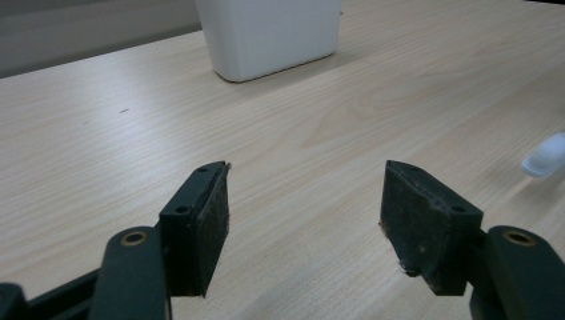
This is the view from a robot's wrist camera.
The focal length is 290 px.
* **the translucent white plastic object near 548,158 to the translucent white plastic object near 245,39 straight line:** 9.3 inches
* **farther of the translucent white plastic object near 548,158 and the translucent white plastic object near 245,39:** the translucent white plastic object near 245,39
